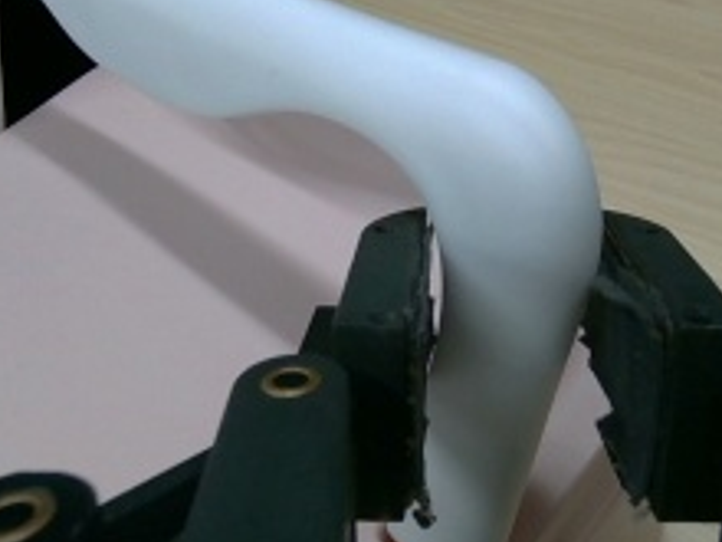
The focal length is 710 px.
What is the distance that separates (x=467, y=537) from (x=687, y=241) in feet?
0.784

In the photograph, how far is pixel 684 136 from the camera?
0.345 meters

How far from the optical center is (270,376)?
2.95 inches

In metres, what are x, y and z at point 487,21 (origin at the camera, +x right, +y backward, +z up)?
(0.083, -0.451, 0.164)

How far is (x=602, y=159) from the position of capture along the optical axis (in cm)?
35.3

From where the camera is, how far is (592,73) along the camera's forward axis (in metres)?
0.392

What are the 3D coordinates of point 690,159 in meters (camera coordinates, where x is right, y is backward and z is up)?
(0.165, -0.336, 0.055)

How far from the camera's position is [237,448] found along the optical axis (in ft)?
0.214

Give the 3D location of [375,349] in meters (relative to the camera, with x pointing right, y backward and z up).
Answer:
(0.002, -0.077, -0.008)

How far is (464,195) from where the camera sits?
0.286 ft

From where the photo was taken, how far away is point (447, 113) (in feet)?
0.280

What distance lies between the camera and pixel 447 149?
0.086m

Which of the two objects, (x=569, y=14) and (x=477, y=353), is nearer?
(x=477, y=353)

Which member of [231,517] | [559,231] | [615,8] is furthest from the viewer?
[615,8]

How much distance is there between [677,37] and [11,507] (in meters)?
0.419

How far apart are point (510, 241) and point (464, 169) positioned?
11mm

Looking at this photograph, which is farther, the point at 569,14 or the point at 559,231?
the point at 569,14

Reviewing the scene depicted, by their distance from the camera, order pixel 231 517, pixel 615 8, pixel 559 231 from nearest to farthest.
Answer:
pixel 231 517, pixel 559 231, pixel 615 8

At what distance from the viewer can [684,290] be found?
3.04 inches
